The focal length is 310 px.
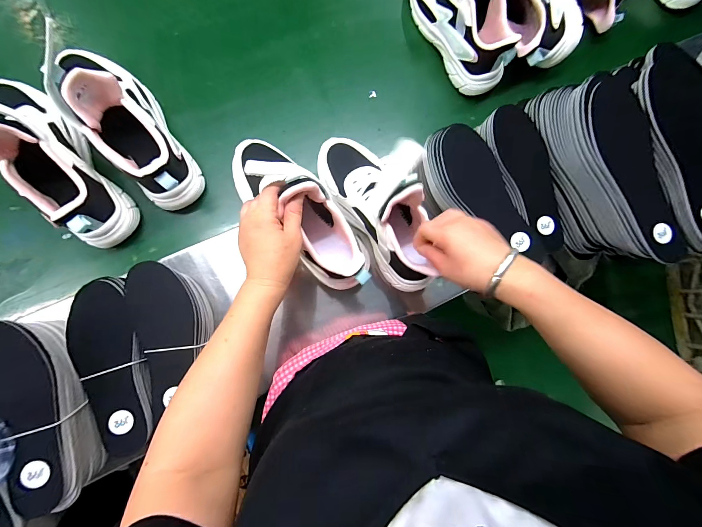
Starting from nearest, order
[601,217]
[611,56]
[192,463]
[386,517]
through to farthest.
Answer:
[386,517] < [192,463] < [601,217] < [611,56]

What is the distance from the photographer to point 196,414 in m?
0.263

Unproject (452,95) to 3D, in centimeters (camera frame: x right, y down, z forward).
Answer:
(17.7, -29.3, 54.2)

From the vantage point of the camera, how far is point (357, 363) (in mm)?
301

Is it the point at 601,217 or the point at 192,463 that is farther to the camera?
the point at 601,217

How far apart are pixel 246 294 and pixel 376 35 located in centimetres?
49.1

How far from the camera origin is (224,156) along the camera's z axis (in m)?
0.481

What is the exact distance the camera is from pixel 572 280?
1.052 m

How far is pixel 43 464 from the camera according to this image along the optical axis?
33.4 centimetres

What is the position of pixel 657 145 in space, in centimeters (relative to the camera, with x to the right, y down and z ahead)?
(41.4, -15.9, 41.9)

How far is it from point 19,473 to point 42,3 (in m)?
0.613

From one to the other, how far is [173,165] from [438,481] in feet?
1.427

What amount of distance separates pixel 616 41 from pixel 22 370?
1.156m

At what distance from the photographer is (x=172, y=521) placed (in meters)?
0.198

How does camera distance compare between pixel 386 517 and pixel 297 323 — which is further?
pixel 297 323

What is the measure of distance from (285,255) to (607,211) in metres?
0.450

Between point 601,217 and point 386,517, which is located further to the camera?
point 601,217

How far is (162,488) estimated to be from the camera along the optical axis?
9.03 inches

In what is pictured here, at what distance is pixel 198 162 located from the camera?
1.563 feet

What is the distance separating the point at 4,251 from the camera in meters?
0.427

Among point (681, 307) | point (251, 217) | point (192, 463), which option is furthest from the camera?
point (681, 307)

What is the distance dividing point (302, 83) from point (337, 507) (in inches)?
21.25

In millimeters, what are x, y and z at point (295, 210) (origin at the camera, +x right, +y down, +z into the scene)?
(-60, -59, 340)
